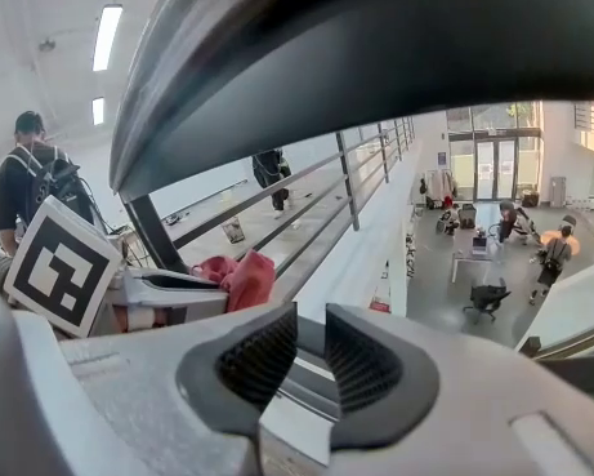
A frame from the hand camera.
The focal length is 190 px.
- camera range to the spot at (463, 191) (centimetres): 520.9
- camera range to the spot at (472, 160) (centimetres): 456.0
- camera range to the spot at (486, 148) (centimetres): 411.4
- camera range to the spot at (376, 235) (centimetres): 135.6
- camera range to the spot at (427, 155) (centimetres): 519.2
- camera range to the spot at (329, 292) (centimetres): 103.1
